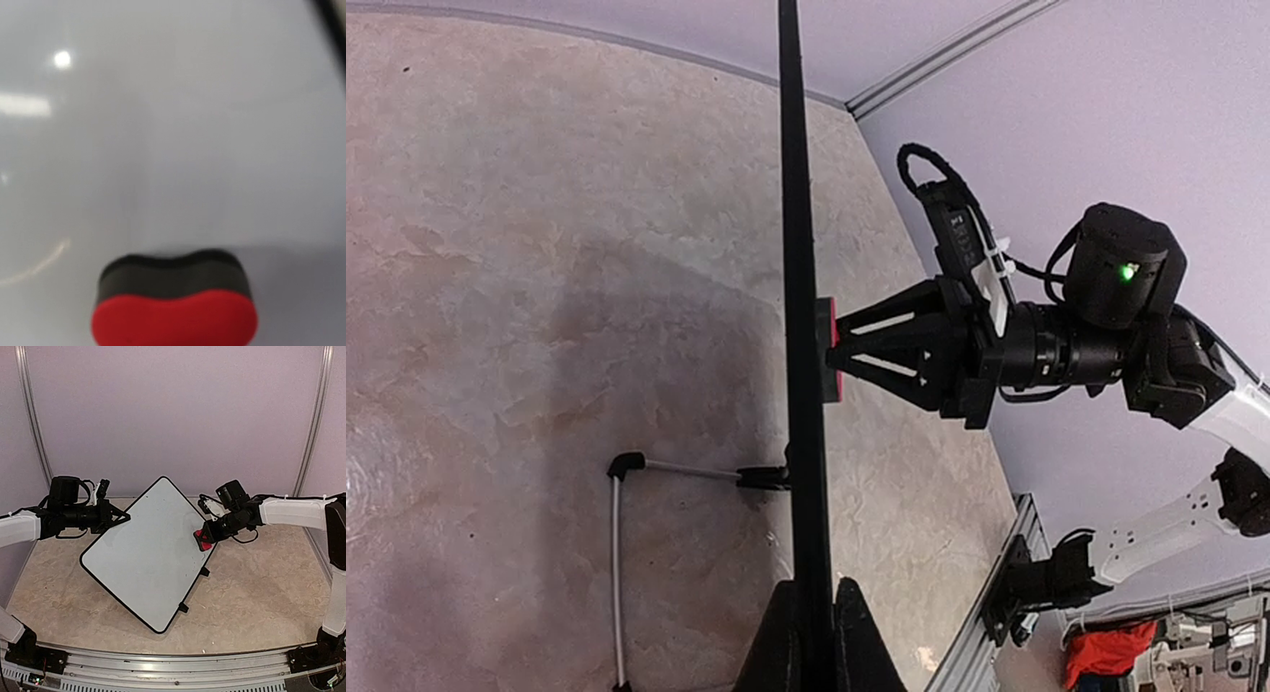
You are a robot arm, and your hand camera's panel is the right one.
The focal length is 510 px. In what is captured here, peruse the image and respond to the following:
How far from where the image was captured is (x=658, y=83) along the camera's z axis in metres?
0.433

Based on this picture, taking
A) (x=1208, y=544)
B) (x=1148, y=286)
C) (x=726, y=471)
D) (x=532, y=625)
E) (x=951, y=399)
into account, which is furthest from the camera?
(x=1208, y=544)

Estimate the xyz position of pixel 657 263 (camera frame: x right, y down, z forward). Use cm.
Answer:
(-11.4, -6.3, 36.7)

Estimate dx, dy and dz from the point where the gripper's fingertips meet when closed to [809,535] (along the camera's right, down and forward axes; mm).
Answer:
(-1, -22, -19)

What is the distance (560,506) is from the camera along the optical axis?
0.823 ft

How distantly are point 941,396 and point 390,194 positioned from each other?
0.367 meters

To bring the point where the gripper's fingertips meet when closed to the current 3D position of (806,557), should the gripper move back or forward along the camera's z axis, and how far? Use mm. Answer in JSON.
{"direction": "back", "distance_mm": 20}

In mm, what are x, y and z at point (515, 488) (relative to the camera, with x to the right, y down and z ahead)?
(-157, 75, 235)

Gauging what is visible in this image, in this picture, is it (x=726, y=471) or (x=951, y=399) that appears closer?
(x=951, y=399)

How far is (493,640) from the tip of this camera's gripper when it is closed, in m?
0.212

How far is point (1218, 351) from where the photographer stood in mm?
293

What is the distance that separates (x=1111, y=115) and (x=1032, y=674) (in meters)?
0.851

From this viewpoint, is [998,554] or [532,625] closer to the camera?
[532,625]

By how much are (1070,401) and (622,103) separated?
737 mm

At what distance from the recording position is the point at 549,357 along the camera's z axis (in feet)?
0.910

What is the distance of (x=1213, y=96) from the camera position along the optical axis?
50.9 cm

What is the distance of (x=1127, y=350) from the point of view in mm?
289

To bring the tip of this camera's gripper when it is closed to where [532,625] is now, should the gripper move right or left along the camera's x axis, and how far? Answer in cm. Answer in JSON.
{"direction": "left", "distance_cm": 14.6}

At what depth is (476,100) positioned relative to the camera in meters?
0.276

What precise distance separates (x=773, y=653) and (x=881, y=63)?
82.3cm

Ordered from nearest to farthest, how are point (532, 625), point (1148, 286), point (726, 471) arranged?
point (532, 625)
point (1148, 286)
point (726, 471)

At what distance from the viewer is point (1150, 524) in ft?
1.580

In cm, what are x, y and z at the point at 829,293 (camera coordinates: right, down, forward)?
(2.0, -5.6, 53.2)

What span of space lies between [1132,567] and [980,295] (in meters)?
0.467

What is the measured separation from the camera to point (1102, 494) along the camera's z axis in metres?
0.727

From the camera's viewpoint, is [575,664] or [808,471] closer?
[808,471]

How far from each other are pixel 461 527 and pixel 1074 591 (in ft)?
2.177
